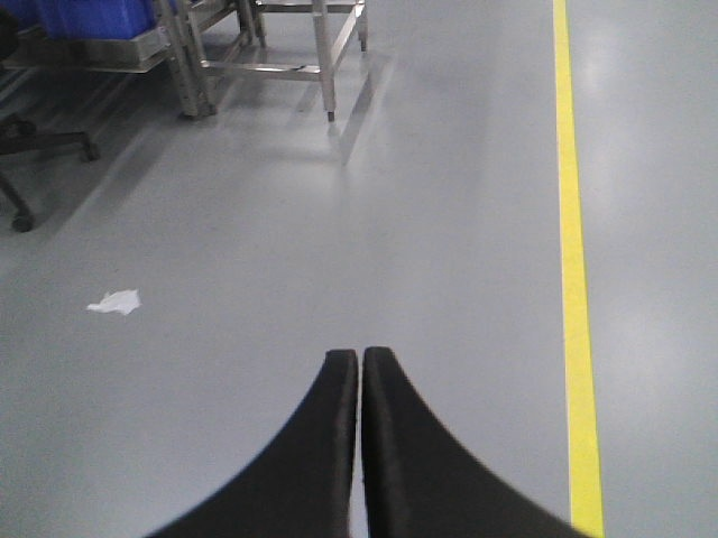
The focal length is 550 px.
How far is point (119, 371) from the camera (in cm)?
131.2
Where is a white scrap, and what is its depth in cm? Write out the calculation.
Location: (123, 302)
Edge pixels: (86, 308), (139, 301)
Apparent span = √((139 − 86)² + (308 − 301)²) = 53 px
Physical span ≈ 13.6 cm
Distance = focal length × physical span / apparent span = 550 × 13.6 / 53 = 141.1 cm
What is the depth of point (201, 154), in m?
1.942
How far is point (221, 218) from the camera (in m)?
1.688
